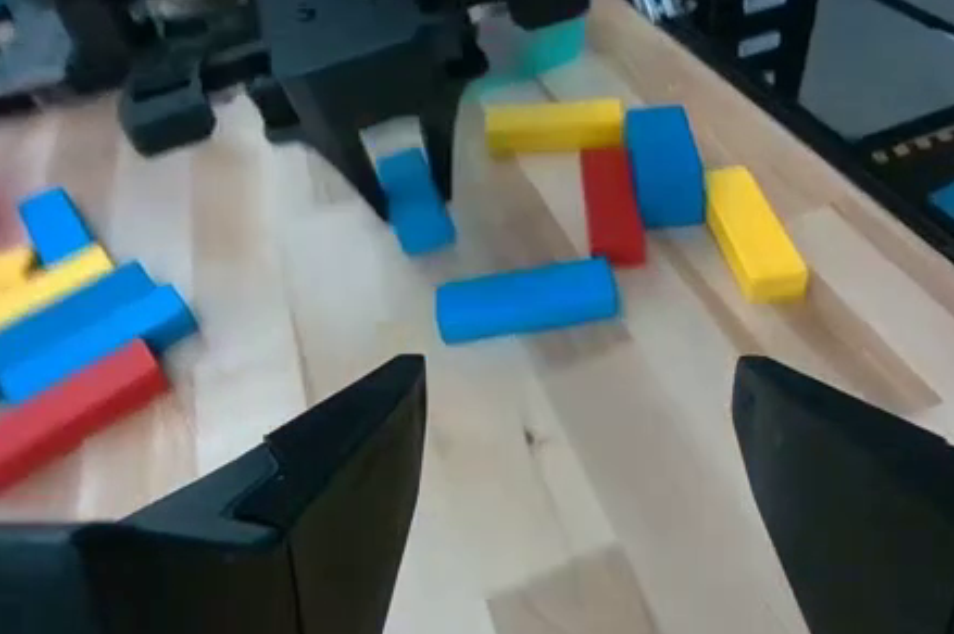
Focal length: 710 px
Question: For a 17 millimetres opening, is the yellow block seen at (744, 224) narrow enough? Return a boolean.
Answer: false

Question: wondering how long the blue block seen at (561, 294) is
(in mm) No need to be exact. Spell it out.
Answer: seventy-five millimetres

Question: How far is the red block seen at (40, 430) from where the picture was taken? (in mm) No need to be exact. Spell it out.
Answer: two hundred sixty-eight millimetres

